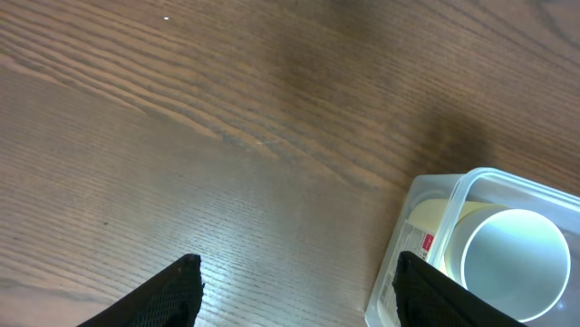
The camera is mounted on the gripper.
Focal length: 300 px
the white cup horizontal side vs hand: right
the container near (456, 194) fingertip range: 0.16 m
depth at the white cup: 0.23 m
